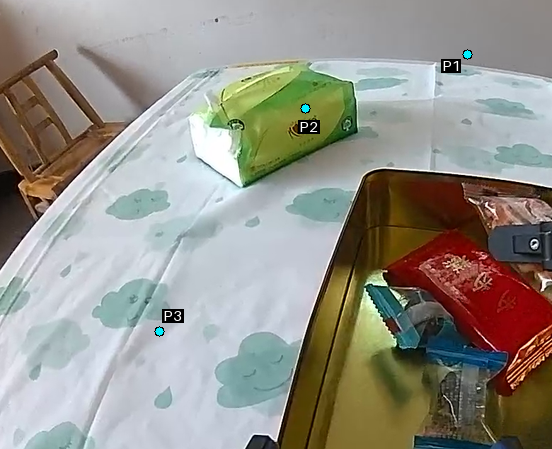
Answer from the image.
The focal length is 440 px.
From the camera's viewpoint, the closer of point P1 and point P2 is point P2.
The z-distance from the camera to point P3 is 27.0 cm.
